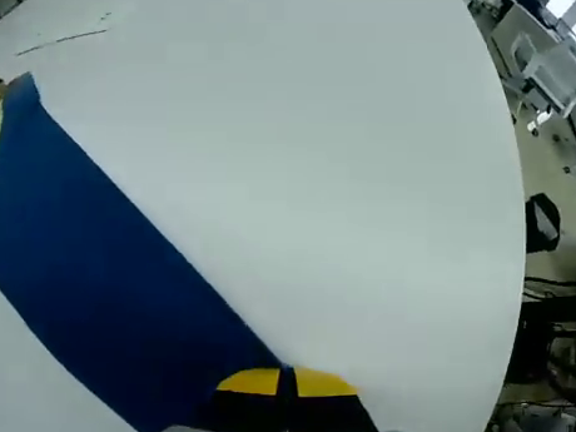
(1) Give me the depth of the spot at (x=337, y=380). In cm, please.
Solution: 9.2
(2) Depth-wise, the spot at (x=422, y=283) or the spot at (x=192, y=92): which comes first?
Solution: spot at (x=422, y=283)
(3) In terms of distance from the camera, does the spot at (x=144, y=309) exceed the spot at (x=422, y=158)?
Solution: No.
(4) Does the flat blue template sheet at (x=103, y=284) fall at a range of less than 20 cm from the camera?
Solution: Yes.
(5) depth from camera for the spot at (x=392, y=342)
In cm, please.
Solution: 11.3
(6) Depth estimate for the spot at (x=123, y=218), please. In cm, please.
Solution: 11.9
